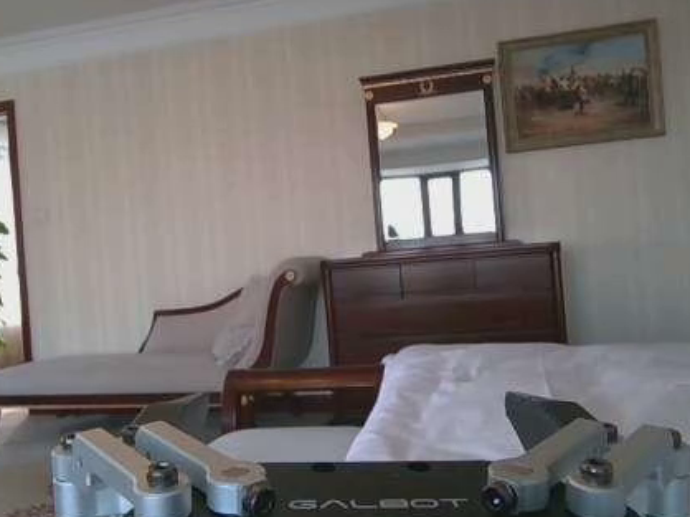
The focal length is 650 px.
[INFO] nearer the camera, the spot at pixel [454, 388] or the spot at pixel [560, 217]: the spot at pixel [454, 388]
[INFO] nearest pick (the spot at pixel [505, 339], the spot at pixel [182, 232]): the spot at pixel [505, 339]
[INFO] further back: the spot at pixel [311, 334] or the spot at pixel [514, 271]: the spot at pixel [311, 334]
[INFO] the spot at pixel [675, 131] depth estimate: 3.35 metres
